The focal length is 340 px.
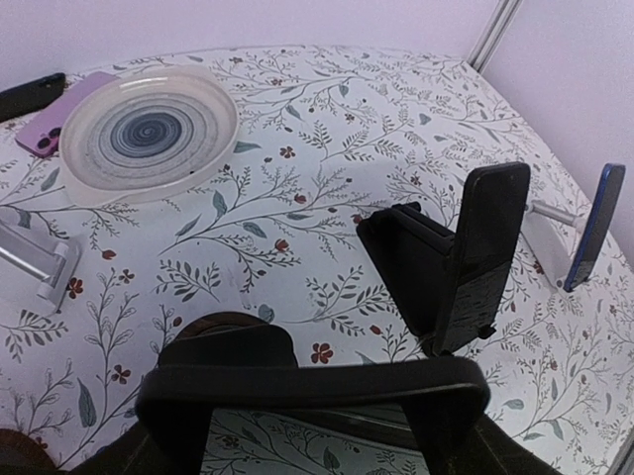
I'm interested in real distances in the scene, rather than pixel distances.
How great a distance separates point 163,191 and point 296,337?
0.157 meters

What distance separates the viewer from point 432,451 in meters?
0.072

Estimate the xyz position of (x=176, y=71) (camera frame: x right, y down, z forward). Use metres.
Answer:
(-0.159, -0.187, 0.340)

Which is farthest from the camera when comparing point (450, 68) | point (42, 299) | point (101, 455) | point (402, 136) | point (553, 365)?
point (450, 68)

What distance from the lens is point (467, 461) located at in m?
0.063

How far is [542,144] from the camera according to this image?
0.504 meters

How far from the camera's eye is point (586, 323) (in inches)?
12.06

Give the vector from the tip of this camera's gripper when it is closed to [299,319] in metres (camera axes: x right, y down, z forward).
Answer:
(-0.011, 0.013, 0.153)

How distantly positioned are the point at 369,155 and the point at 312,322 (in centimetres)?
20.0

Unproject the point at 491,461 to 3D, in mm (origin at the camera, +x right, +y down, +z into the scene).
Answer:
(38, 48, 53)

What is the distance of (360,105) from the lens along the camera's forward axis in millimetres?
415

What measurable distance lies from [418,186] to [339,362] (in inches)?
8.30

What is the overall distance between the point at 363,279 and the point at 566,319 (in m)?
0.255

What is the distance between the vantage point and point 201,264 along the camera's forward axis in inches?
9.93

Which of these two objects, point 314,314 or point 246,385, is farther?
point 314,314

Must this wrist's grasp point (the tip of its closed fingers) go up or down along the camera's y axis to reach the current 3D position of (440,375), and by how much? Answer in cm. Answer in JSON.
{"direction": "up", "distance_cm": 2.6}

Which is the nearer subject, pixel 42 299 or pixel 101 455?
pixel 101 455

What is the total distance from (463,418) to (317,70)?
0.467 meters

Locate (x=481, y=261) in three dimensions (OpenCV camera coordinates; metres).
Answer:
(0.112, 0.019, 0.206)

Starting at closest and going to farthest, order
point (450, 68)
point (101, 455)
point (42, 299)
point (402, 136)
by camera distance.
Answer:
point (101, 455) → point (42, 299) → point (402, 136) → point (450, 68)

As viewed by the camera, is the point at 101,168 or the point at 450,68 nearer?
the point at 101,168

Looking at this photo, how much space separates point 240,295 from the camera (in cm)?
24.7

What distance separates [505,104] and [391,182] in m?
0.405

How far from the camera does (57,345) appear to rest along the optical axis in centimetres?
18.9

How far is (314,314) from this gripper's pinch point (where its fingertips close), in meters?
0.158

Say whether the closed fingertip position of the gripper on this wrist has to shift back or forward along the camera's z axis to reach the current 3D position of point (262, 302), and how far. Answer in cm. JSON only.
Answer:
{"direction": "forward", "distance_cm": 15.4}

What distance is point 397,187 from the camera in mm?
345
